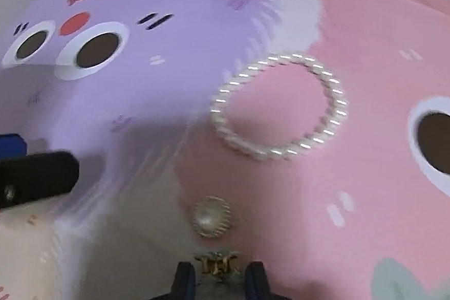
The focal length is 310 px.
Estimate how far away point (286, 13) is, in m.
0.195
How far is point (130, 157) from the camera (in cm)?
16.6
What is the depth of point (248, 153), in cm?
15.3
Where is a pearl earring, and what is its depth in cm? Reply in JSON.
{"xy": [211, 216], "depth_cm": 14.1}
